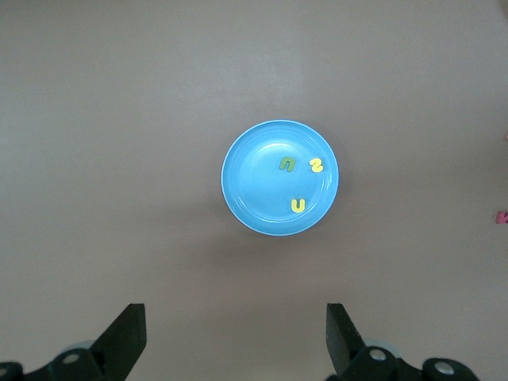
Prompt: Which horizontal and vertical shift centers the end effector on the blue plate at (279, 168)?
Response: right by 5.0cm and up by 7.3cm

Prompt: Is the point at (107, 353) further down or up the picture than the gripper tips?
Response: down

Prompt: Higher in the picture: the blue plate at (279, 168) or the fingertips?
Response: the blue plate at (279, 168)

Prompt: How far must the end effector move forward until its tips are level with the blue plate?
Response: 37.8cm

